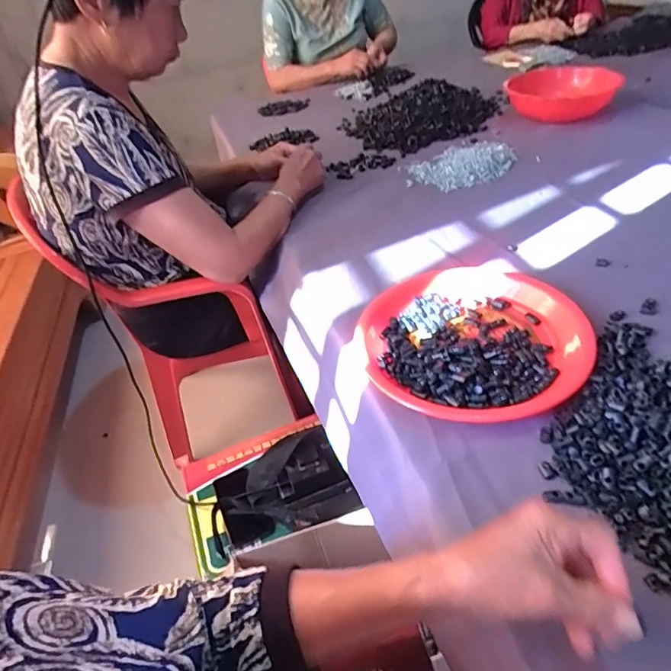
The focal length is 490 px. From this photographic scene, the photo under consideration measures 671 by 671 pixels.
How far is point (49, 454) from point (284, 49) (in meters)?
1.494

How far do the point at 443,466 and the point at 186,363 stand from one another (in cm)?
71.9

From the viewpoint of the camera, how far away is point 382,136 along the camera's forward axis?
1.184 metres

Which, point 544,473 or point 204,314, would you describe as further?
point 204,314

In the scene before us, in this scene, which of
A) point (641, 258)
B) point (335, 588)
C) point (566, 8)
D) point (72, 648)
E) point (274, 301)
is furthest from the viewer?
point (566, 8)

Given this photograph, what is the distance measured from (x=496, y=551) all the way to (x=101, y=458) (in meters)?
1.315

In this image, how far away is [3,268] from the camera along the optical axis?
4.841ft

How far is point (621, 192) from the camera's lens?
0.832 meters

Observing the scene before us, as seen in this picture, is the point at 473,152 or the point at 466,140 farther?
the point at 466,140

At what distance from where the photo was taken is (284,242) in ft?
2.815

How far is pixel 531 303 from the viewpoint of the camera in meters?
0.570

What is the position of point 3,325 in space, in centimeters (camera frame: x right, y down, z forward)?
(-85.4, -2.6, 126.1)

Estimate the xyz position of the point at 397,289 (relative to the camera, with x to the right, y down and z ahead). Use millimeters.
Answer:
(84, -62, 661)

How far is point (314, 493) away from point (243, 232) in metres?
0.521

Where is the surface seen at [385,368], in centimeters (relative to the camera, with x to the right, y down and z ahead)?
(5.7, 3.8, 56.1)

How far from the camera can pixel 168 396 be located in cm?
110.5

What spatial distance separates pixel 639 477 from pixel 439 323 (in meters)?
0.282

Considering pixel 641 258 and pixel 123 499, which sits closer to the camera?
pixel 641 258

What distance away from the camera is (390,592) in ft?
1.009

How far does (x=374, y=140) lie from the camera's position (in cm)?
120.1

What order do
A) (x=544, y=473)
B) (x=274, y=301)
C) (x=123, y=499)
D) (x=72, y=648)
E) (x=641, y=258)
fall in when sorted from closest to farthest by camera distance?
(x=72, y=648), (x=544, y=473), (x=641, y=258), (x=274, y=301), (x=123, y=499)

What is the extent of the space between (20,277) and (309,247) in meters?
1.041

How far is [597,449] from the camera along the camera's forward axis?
0.432 meters
